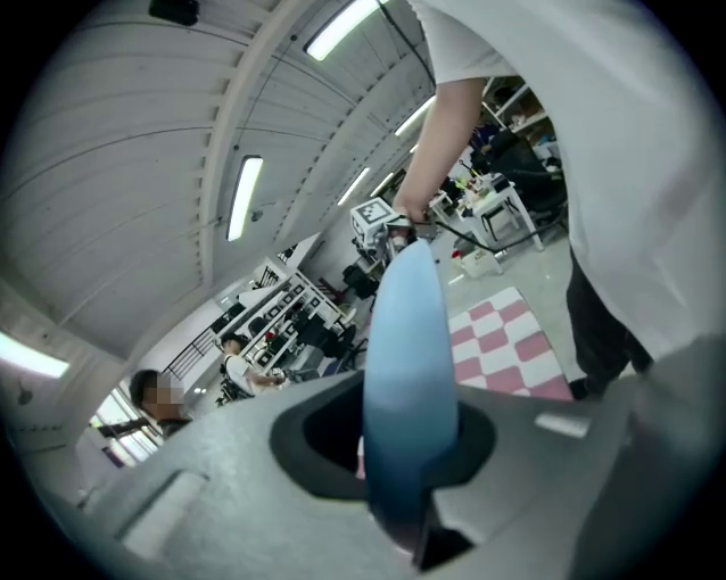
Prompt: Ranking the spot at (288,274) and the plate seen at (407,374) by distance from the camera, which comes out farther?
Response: The spot at (288,274) is the more distant one.

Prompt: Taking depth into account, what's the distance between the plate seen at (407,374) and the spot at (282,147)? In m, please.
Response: Straight line: 2.844 m.

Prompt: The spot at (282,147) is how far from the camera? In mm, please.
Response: Around 1806 mm.

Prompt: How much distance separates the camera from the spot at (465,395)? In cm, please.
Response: It's roughly 7.5 cm from the lens.

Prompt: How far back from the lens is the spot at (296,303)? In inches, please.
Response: That's 131.9 in.

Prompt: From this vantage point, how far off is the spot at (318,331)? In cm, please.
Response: Roughly 255.9 cm.

